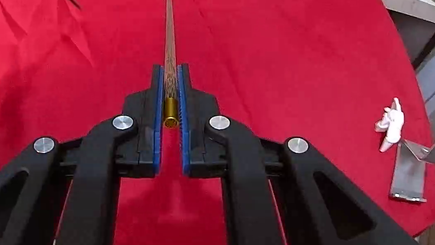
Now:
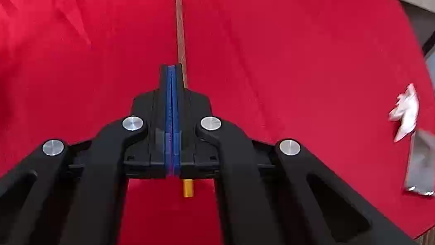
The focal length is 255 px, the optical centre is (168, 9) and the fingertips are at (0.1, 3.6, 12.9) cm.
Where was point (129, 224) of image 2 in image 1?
[128, 226]
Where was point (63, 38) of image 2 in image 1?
[69, 61]
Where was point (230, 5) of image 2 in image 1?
[225, 28]
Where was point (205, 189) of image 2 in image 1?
[198, 194]
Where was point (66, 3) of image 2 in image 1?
[71, 27]
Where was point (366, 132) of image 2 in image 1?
[352, 143]
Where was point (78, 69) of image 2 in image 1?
[84, 89]
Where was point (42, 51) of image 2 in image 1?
[50, 73]
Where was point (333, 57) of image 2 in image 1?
[322, 73]
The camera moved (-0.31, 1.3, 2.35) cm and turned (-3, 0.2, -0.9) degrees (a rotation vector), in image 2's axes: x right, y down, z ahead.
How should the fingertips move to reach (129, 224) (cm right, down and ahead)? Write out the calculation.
Same point in image 1: (128, 226)
Lens distortion: too large to triangulate
Depth ≈ 13.5 cm
Right of the camera ≈ -2.9 cm
Down from the camera ≈ 15.8 cm
From the fingertips = (right, down, depth) − fingertips = (-2.9, 15.8, 13.5) − (0.1, 3.6, 12.9) = (-3.0, 12.2, 0.6) cm
Between the fingers? no
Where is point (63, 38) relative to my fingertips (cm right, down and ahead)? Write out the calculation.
Same point in image 1: (69, 61)
Lens distortion: small
Without the rotation = (69, 61) rotated by (3, -0.2, 0.9) degrees = (68, 46)
Shift in y = 46 − 38 = 8 px, too small to triangulate
Depth ≈ 25.9 cm
Right of the camera ≈ -11.5 cm
Down from the camera ≈ 3.2 cm
From the fingertips = (right, down, depth) − fingertips = (-11.5, 3.2, 25.9) − (0.1, 3.6, 12.9) = (-11.6, -0.4, 13.0) cm
Between the fingers? no
